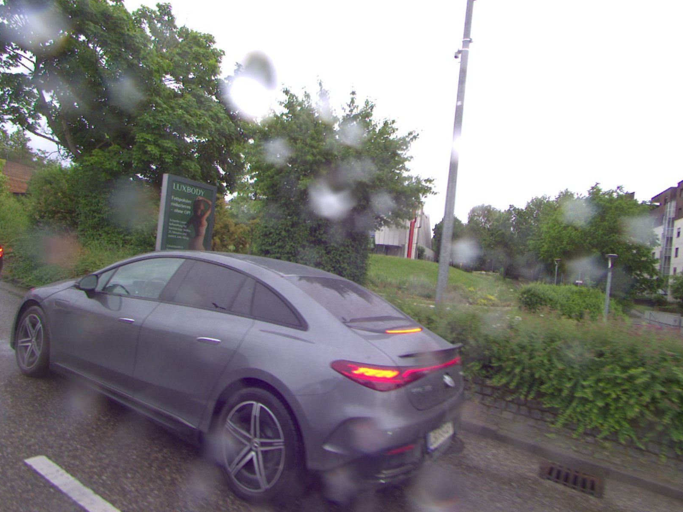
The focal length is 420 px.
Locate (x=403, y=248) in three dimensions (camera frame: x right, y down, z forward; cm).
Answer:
(882, -96, 5987)

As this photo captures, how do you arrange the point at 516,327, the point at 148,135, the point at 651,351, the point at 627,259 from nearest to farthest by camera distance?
the point at 651,351 → the point at 516,327 → the point at 148,135 → the point at 627,259

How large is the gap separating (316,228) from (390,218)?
5.16 feet

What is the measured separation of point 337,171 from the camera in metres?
8.18

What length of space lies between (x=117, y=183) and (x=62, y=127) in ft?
11.8

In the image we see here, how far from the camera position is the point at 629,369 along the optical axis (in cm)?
441

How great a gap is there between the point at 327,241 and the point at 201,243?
11.6 feet

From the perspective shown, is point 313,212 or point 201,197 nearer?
point 313,212

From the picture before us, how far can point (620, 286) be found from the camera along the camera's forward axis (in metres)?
39.0

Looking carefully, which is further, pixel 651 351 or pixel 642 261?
pixel 642 261

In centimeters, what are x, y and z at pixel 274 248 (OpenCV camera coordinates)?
(-140, -16, 882)

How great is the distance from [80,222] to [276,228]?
7081 mm

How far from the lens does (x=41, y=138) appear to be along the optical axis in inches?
589

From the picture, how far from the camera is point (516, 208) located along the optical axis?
2943 inches

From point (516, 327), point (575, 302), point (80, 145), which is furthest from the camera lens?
point (575, 302)

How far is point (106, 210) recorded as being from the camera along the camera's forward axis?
39.6 ft

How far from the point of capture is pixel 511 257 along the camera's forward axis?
78.5 meters

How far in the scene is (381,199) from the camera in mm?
8467

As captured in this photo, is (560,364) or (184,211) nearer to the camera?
(560,364)

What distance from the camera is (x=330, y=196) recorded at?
28.3ft

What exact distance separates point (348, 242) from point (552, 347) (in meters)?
5.02

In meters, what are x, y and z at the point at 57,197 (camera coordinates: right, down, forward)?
(-8.86, -1.74, 13.45)

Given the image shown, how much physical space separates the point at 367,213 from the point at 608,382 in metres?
5.40
